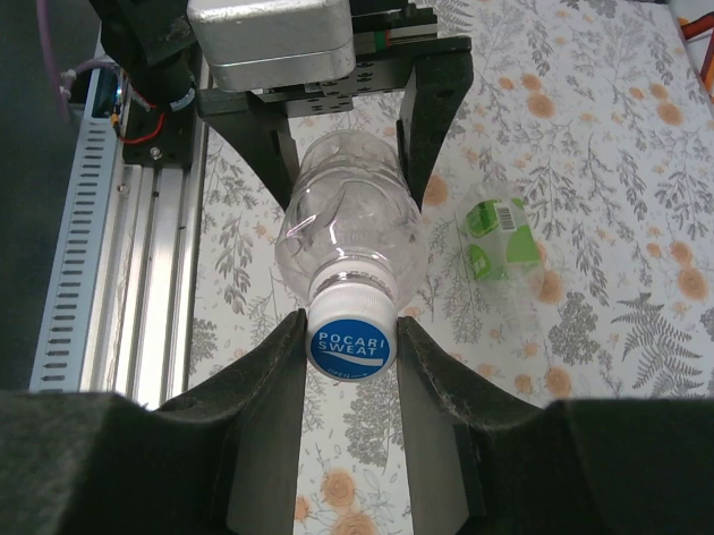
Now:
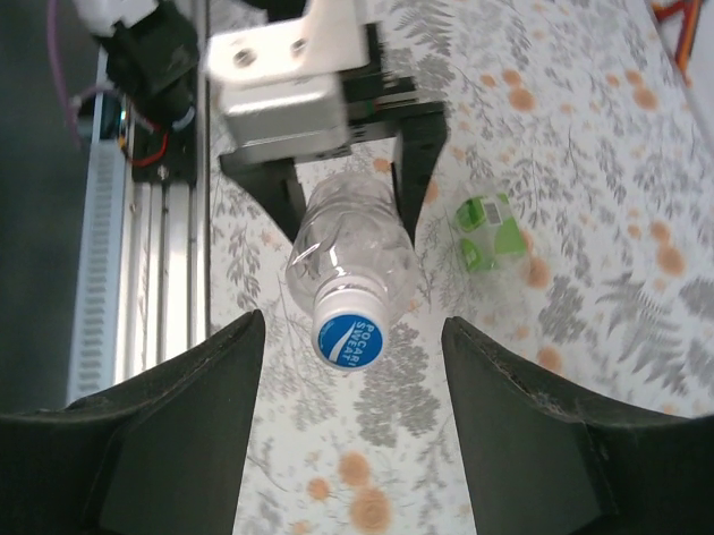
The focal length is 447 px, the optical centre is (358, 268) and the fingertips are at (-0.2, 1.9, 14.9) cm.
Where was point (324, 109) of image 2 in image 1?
[324, 21]
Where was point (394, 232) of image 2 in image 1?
[402, 205]
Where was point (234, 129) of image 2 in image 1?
[210, 42]
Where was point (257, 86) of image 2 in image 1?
out of view
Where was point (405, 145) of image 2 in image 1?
[418, 91]
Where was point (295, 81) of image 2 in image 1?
out of view
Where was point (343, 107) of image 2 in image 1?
[349, 20]
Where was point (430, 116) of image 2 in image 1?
[451, 54]
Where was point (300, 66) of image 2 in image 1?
out of view
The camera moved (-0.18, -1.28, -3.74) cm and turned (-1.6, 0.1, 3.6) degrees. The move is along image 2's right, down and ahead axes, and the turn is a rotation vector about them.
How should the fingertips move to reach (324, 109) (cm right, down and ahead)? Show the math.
Same point in image 1: (324, 21)
Lens distortion: small
Without the rotation = (324, 21) rotated by (1.6, -0.1, -3.6) degrees = (307, 7)
Parallax in y = 7 - 109 = -102 px
Pixels from centre = 7 - 268 = -261 px
Depth = (focal length * move down - pixels from centre * move ahead) / parallax = (447 * (-1.28) - (-261) * (-3.74)) / (-102) = (-572.16 - 976.14) / (-102) = -1548.3 / (-102) = 15.2 cm
Right of the camera = (x - centre x) * depth / focal length = (324 - 358) * 15.2 / 447 = -1.2 cm
Down from the camera = (y - centre y) * depth / focal length = (109 - 268) * 15.2 / 447 = -5.4 cm
From the fingertips = (right, down, depth) - fingertips = (-1.2, -5.4, 15.2) - (-0.2, 1.9, 14.9) = (-1.0, -7.3, 0.3) cm
Between the fingers? no
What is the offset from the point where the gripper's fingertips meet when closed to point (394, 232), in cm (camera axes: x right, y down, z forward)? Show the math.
Same point in image 1: (402, 205)
Lens distortion: small
Without the rotation = (402, 205) rotated by (1.6, -0.1, -3.6) degrees = (397, 190)
Parallax in y = 190 - 232 = -42 px
Pixels from centre = 190 - 268 = -78 px
Depth = (focal length * move down - pixels from centre * move ahead) / parallax = (447 * (-1.28) - (-78) * (-3.74)) / (-42) = (-572.16 - 291.72) / (-42) = -863.88 / (-42) = 20.6 cm
Right of the camera = (x - centre x) * depth / focal length = (394 - 358) * 20.6 / 447 = 1.7 cm
Down from the camera = (y - centre y) * depth / focal length = (232 - 268) * 20.6 / 447 = -1.7 cm
From the fingertips = (right, down, depth) - fingertips = (1.7, -1.7, 20.6) - (-0.2, 1.9, 14.9) = (1.9, -3.6, 5.7) cm
Between the fingers? no
